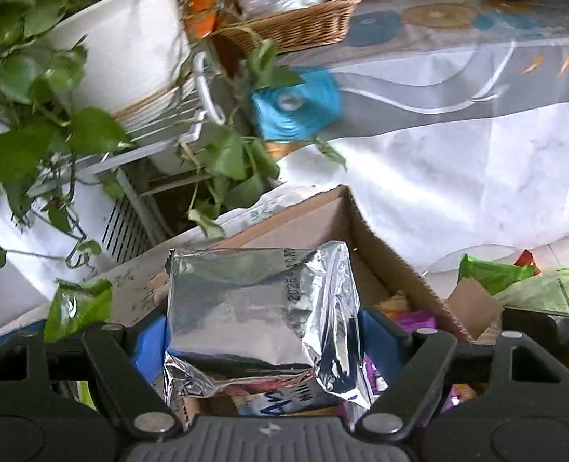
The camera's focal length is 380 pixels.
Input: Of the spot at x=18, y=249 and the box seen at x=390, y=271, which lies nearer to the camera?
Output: The box seen at x=390, y=271
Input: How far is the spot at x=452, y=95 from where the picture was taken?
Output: 0.423 meters
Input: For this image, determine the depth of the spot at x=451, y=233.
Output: 0.591 meters
